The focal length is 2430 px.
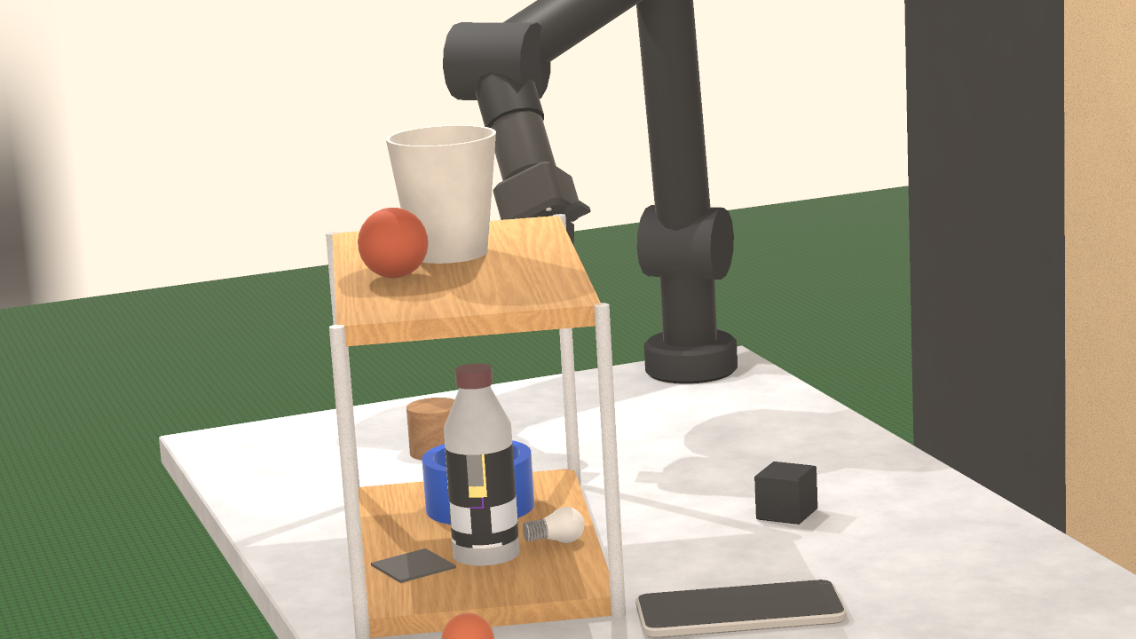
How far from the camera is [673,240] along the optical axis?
2.48 m

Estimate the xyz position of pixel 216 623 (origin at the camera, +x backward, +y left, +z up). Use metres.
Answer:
(-4.196, 0.607, -0.525)

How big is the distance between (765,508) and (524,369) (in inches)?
138.97

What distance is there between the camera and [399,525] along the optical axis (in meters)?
2.09

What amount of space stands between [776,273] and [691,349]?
12.696ft

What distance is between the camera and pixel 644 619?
1.87 meters

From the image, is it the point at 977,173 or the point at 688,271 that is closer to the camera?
the point at 688,271

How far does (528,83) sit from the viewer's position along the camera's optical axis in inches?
89.84

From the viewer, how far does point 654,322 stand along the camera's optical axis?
594.6cm

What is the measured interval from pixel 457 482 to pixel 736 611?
0.26 m

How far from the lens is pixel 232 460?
234.5 cm

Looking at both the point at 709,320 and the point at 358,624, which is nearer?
the point at 358,624

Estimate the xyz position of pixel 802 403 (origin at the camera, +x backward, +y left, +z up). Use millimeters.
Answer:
(-2418, -234, -84)

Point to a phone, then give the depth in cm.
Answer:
(740, 608), 188.4 cm

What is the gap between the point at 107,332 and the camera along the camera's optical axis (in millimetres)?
6154

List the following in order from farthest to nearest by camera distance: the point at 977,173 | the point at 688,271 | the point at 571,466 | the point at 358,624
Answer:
the point at 977,173, the point at 688,271, the point at 571,466, the point at 358,624

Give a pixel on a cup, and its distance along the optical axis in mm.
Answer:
(446, 186), 1975 mm

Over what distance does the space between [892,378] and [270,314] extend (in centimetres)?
171.8

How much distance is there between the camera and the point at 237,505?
2.21 metres
